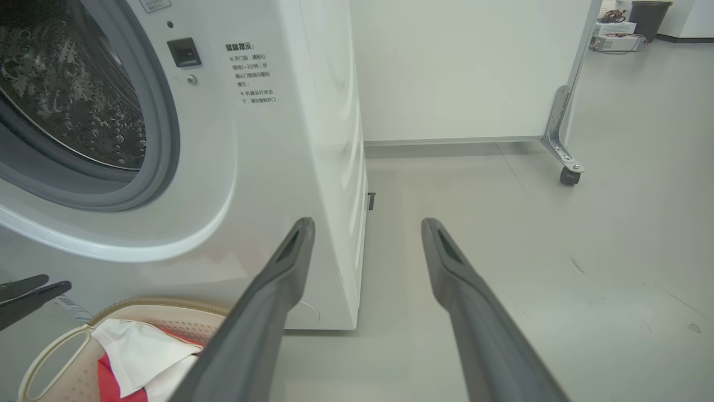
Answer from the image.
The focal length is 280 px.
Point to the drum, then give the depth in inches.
(x=67, y=100), 17.7 in
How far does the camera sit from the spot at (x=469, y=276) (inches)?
3.1
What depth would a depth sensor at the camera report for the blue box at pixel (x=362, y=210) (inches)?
no blue box in this image
